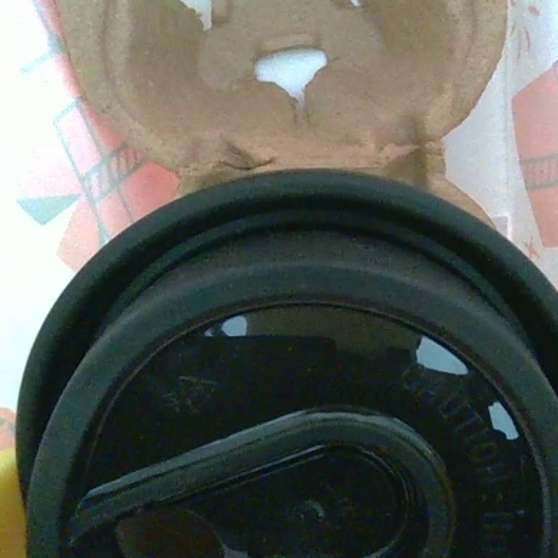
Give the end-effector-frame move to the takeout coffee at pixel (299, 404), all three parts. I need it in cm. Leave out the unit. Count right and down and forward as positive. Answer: [-0.4, -2.1, -0.8]
